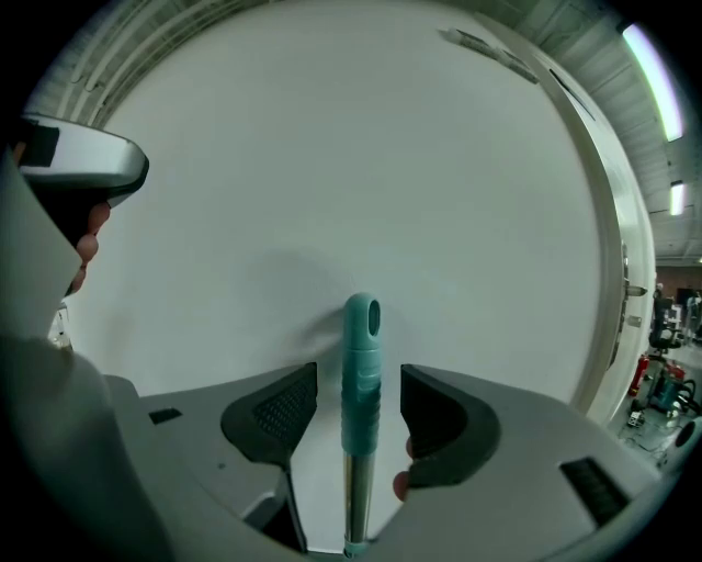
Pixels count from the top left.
<question>Distance of the teal mop handle from the lens?</question>
<answer>approx. 9.0 cm</answer>
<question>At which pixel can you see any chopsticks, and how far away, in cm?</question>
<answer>not visible</answer>
<question>Depth of the wall located at (x=329, y=166) from the viewer?</question>
<answer>approx. 11.2 cm</answer>
